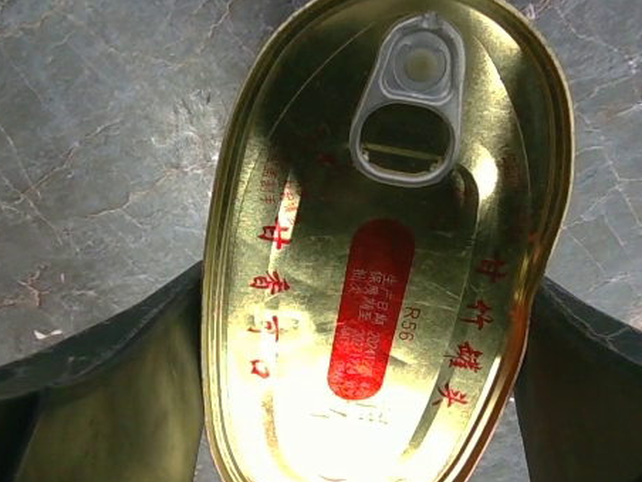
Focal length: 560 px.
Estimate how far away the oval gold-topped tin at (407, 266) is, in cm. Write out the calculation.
Physical size ≈ 7.1 cm
Endpoints: (211, 209), (530, 303)
Size in pixels = √((530 − 211)² + (303 − 209)²) = 333 px
Depth = focal length × physical size / size in pixels = 560 × 7.1 / 333 = 11.9 cm
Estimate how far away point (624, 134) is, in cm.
14.8
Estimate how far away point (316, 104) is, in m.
0.109
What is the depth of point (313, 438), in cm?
13.8
